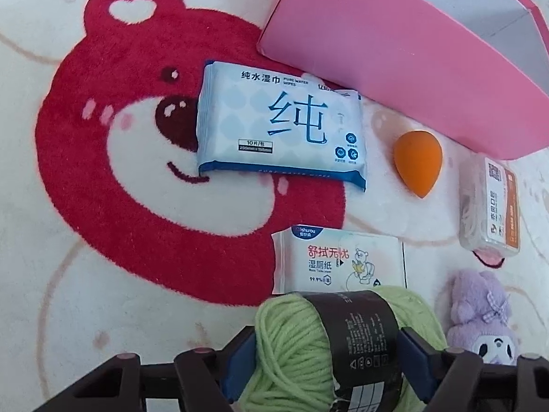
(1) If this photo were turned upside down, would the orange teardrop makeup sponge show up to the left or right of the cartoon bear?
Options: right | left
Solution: left
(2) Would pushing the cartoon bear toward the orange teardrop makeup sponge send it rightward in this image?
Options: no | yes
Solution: yes
